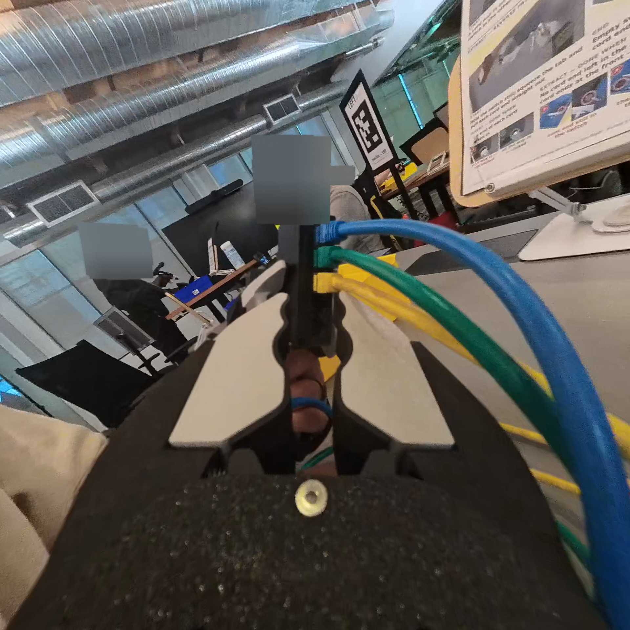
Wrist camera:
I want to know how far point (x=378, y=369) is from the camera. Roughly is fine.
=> Depth: 3 in.
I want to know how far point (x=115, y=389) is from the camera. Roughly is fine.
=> Depth: 46 in.
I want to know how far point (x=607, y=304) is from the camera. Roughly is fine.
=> Depth: 11 in.
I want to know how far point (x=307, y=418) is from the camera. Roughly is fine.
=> Depth: 8 in.
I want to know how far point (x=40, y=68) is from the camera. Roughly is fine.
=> Depth: 76 in.
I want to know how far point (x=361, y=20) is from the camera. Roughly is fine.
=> Depth: 154 in.
